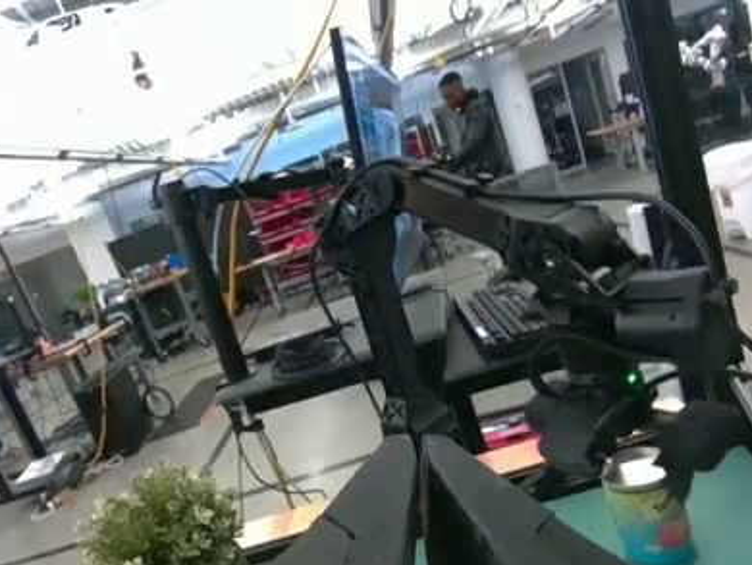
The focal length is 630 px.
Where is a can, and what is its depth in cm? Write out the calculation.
Pixel: (648, 510)
Endpoints: (613, 520), (679, 498)
Apparent size = sqrt((679 - 613)**2 + (520 - 498)**2) = 70 px
Real size ~ 6.1 cm
Depth = focal length * real size / apparent size = 630 * 6.1 / 70 = 54.9 cm
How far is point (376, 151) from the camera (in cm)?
108.5
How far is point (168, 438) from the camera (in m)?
4.402
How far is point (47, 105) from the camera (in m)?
4.269
